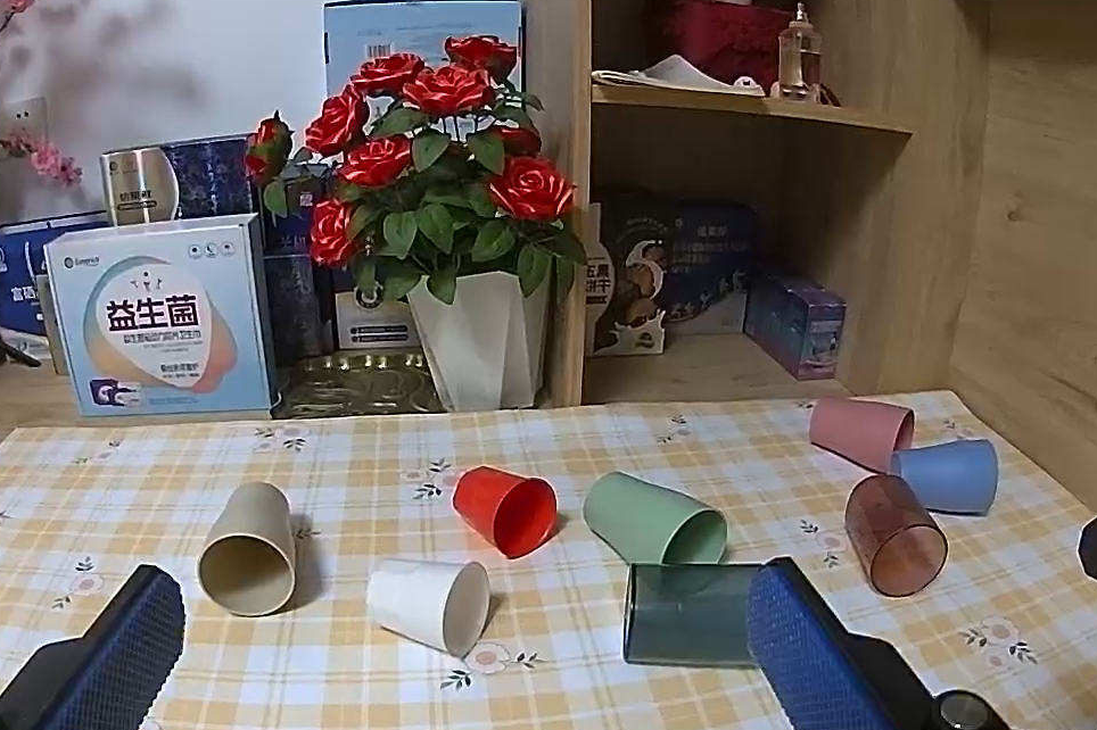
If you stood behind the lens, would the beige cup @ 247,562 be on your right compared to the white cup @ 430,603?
no
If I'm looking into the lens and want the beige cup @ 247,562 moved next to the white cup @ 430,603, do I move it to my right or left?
left
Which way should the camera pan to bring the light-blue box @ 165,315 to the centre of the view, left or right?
left
